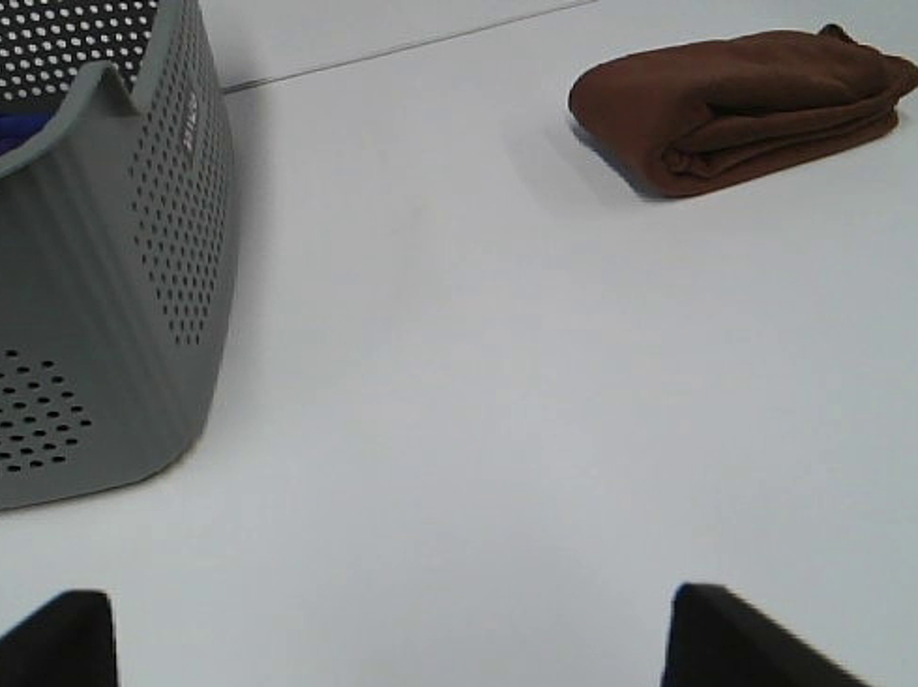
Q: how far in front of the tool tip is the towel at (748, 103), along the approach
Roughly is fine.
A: ~0.37 m.
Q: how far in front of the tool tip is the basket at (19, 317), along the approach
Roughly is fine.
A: ~0.20 m.
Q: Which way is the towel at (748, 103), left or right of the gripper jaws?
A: Right.
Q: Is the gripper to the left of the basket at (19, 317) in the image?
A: No.
